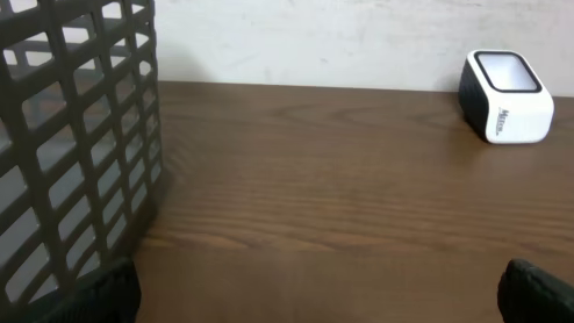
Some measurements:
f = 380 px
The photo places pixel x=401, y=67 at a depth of 57.6 centimetres.
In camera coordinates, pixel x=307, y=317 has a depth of 26.9 centimetres.
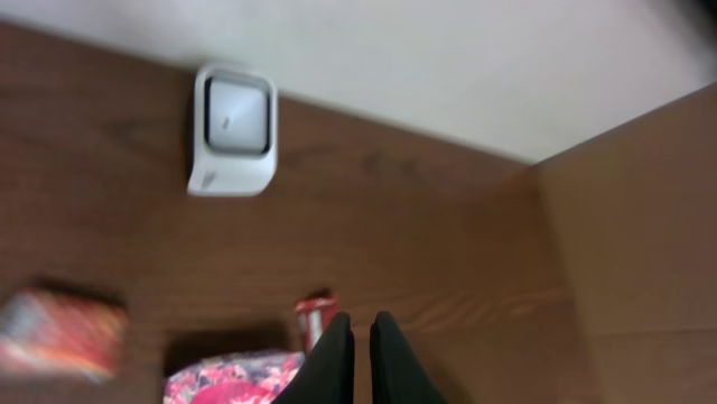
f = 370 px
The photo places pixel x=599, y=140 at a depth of 81.3 centimetres.
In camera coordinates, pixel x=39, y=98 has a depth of 35.3 centimetres.
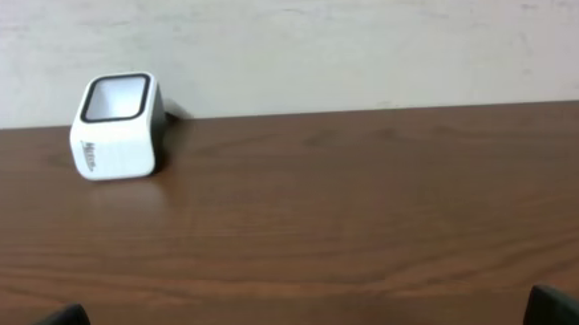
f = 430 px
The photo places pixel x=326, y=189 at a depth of 44.1 centimetres.
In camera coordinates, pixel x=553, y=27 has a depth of 54.1 centimetres.
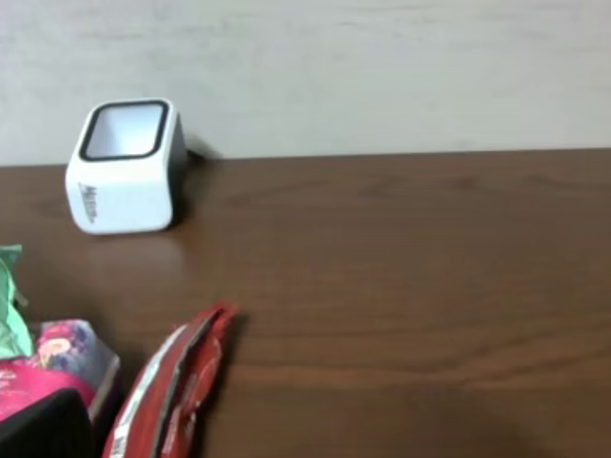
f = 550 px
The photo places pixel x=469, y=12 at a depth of 51.9 centimetres.
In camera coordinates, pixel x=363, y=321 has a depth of 36.3 centimetres.
